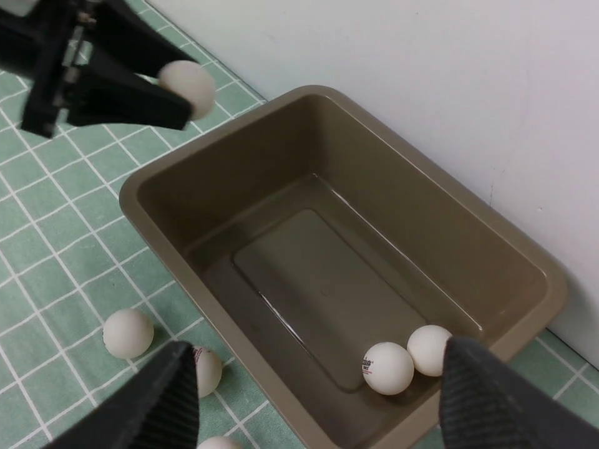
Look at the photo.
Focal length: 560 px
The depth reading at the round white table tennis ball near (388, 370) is 43.1 cm.
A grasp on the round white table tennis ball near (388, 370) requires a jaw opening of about 4.0 cm.
